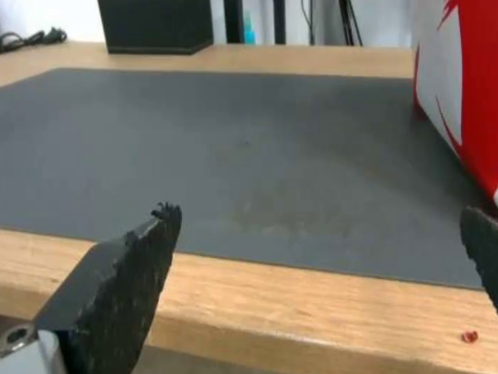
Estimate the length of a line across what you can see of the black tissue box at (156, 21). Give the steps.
True size ≈ 23.2 cm
Endpoints: (101, 23), (212, 19)
Size in pixels = √((212 - 101)² + (23 - 19)²) = 111 px
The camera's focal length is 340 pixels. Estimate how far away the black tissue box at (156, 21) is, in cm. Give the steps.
Depth = focal length × true size / size in pixels = 340 × 23.2 / 111 = 71.1 cm
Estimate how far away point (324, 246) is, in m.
0.265
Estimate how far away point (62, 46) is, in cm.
82.9
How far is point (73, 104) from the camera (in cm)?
51.4
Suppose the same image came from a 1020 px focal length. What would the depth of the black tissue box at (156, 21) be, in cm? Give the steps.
Depth = focal length × true size / size in pixels = 1020 × 23.2 / 111 = 213.2 cm
